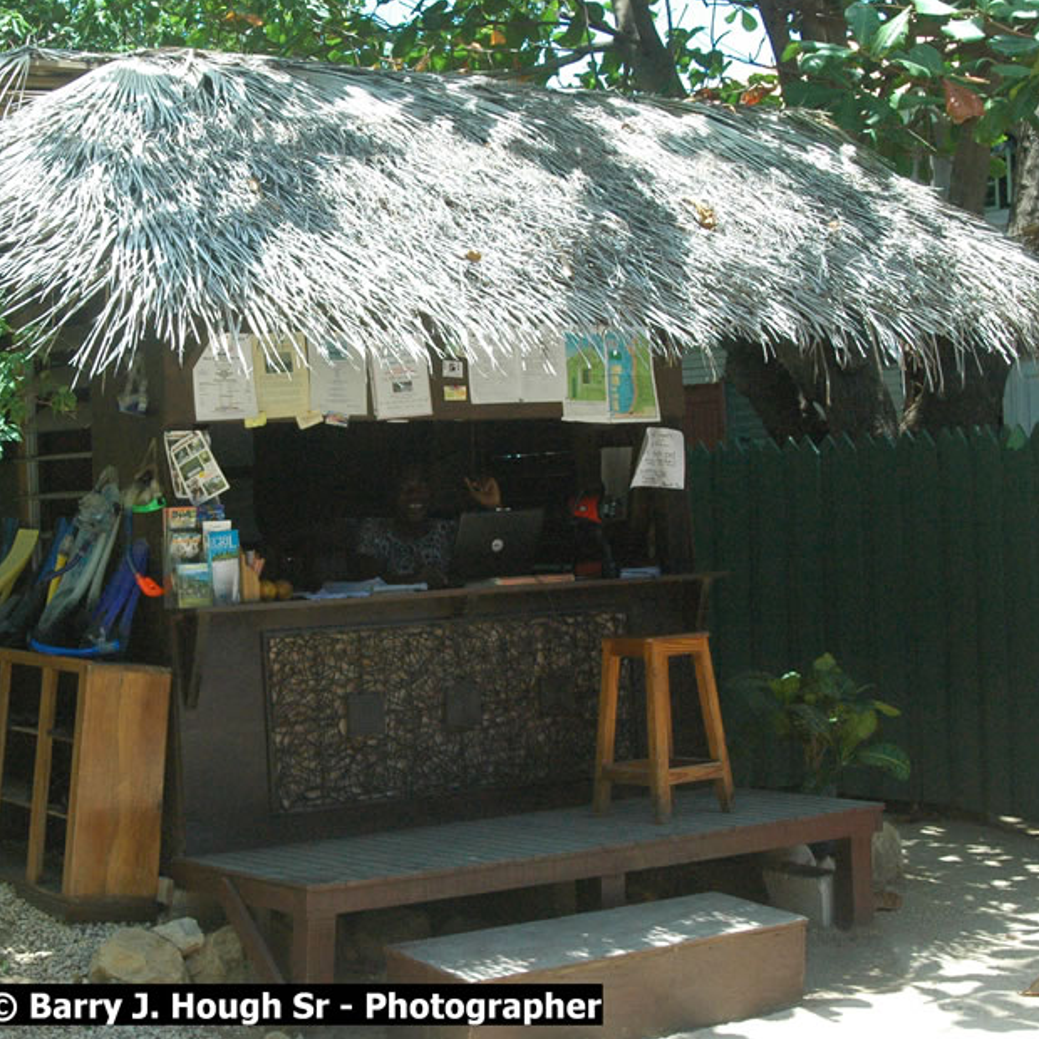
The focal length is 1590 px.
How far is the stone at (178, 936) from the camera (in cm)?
547.7
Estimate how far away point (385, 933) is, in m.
5.97
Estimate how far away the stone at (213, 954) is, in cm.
553.1
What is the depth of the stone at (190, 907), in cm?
595.7
